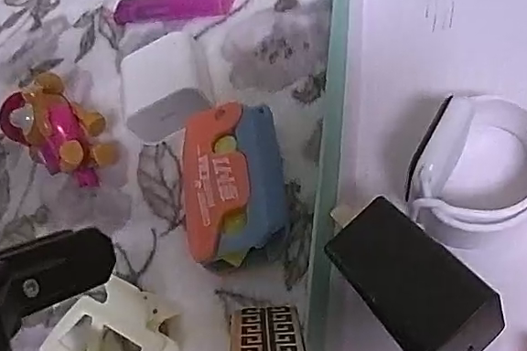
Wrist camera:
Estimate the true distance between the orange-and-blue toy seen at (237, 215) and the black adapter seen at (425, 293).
9.0 cm

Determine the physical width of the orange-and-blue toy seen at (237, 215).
4.0 cm

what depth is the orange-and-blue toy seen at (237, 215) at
21.8 cm

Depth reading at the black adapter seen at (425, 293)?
15.2 cm

